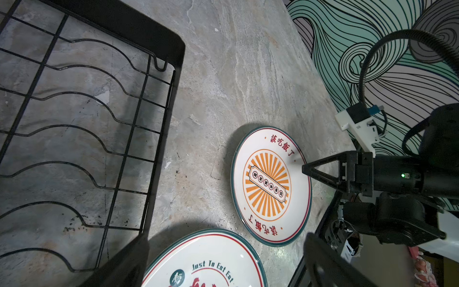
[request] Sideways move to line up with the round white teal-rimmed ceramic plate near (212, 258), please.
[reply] 1.9 cm to the left to line up with the round white teal-rimmed ceramic plate near (212, 258).
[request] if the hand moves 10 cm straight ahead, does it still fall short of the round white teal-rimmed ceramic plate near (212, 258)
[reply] No
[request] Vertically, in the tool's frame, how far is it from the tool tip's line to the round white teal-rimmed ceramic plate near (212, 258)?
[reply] Approximately 14.4 cm down.
